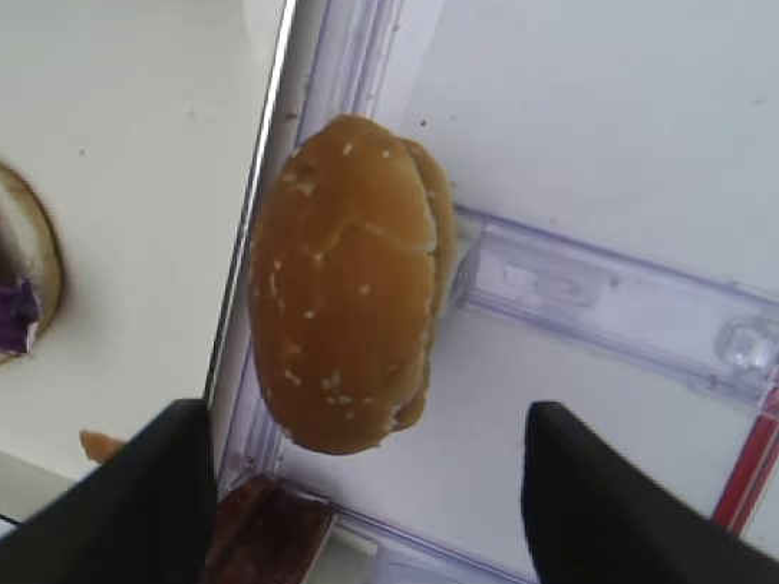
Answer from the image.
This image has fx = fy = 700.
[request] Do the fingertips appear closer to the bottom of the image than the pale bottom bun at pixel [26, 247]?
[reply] yes
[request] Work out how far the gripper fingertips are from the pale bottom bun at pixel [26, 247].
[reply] 20.1 centimeters
